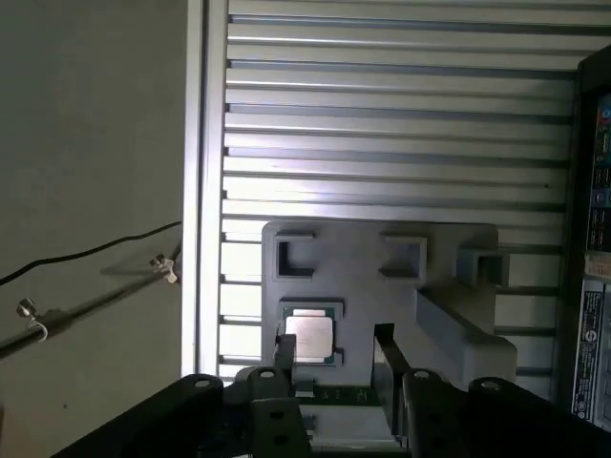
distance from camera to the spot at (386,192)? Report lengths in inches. 13.7 in.
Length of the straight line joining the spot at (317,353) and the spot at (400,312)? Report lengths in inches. 3.4 in.
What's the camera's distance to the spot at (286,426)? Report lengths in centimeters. 8.9 cm.
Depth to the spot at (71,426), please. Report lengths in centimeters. 126.1 cm.
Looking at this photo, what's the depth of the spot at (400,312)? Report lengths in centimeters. 35.0 cm.
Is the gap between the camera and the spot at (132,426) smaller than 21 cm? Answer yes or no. Yes.
